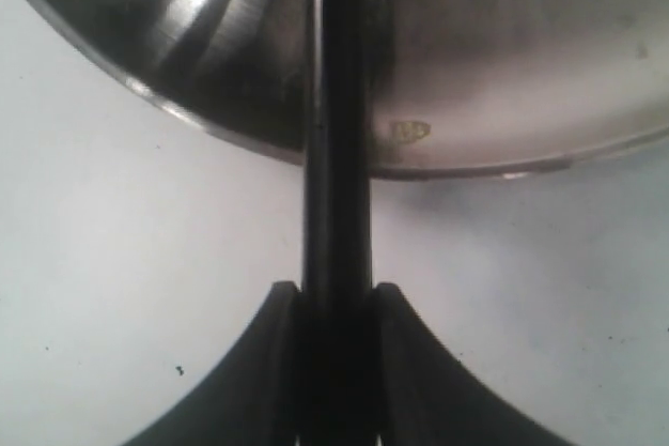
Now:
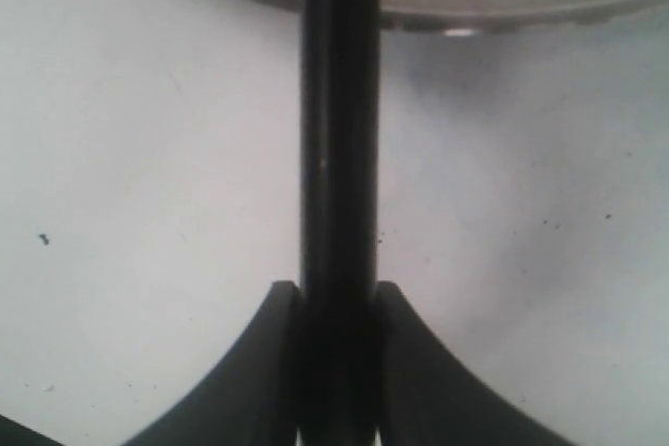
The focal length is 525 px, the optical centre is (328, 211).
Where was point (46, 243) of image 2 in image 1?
[181, 374]
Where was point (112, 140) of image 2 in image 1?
[235, 286]
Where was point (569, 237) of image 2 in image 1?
[638, 344]
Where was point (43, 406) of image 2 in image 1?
out of view
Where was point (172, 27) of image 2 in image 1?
[279, 197]
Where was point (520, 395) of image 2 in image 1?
out of view
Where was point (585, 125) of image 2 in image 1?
[628, 242]
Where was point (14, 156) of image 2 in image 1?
[161, 305]
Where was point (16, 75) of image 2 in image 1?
[166, 243]
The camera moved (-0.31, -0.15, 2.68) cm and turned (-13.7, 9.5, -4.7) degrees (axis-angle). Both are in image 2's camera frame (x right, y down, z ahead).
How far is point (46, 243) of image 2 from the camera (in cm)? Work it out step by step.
In image 1: (181, 374)
Lens distortion: small
Corrected for the turn = (181, 374) rotated by (13.7, -9.5, 4.7) degrees = (82, 233)
Shift in x = 82 - 46 = 36 px
Pixels from centre = 82 - 328 = -246 px
Depth = (focal length × move right - pixels from centre × move ahead) / shift = (525 × (-0.31) - (-246) × 2.68) / 36 = (-162.75 - (-659.28)) / 36 = 496.53 / 36 = 13.8 cm
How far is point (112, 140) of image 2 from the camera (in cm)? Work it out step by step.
In image 1: (235, 286)
Lens distortion: small
Corrected for the turn = (235, 286) rotated by (13.7, -9.5, 4.7) degrees = (141, 148)
Shift in x = 141 - 112 = 29 px
Pixels from centre = 141 - 328 = -187 px
Depth = (focal length × move right - pixels from centre × move ahead) / shift = (525 × (-0.31) - (-187) × 2.68) / 29 = (-162.75 - (-501.16)) / 29 = 338.41 / 29 = 11.7 cm
